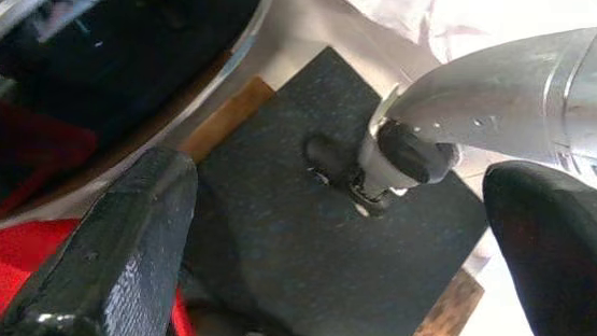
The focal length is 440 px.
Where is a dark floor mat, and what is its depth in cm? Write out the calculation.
Position in the image: (308, 307)
Edge pixels: (227, 139), (441, 292)
Apparent size = sqrt((441 - 227)**2 + (292 - 139)**2) = 263 px
True size ~ 47.3 cm
Distance from the camera = focal length * true size / apparent size = 440 * 47.3 / 263 = 79.1 cm
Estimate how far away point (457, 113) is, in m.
0.344
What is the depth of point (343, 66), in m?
0.863
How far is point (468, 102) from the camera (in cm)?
32.6
